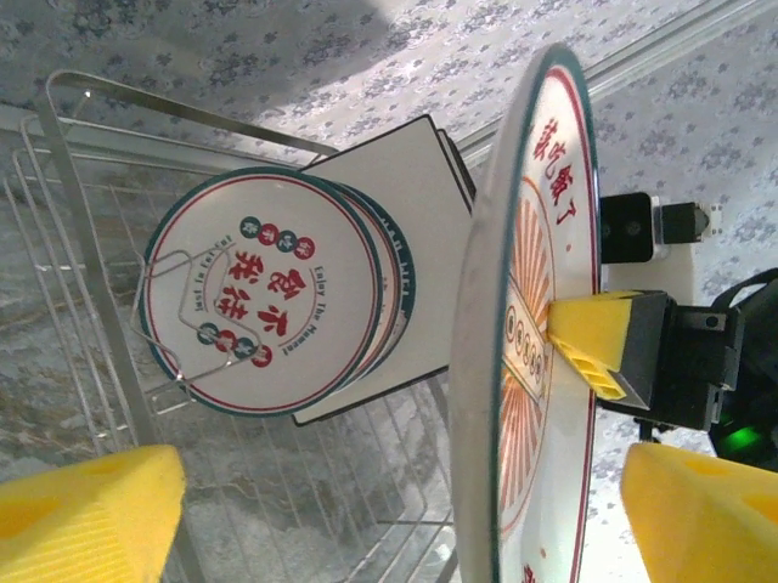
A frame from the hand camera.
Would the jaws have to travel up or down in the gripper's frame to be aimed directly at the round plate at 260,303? down
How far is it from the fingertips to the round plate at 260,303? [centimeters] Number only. 28.1
